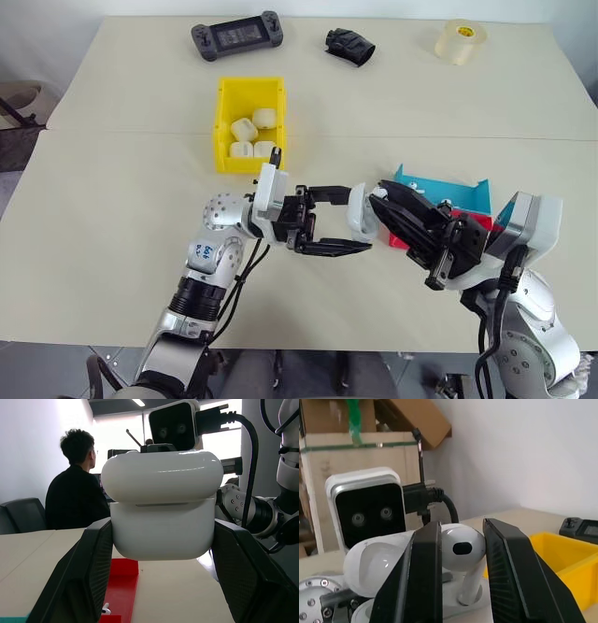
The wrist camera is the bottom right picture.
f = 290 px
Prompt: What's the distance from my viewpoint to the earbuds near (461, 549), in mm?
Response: 94 mm

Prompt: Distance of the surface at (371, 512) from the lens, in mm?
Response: 182 mm

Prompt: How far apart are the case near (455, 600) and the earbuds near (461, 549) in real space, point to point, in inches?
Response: 1 in

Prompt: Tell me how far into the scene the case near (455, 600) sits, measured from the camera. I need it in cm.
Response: 11 cm

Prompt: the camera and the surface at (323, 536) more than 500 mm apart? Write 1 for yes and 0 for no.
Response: 1

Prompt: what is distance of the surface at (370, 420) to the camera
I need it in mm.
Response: 1023 mm

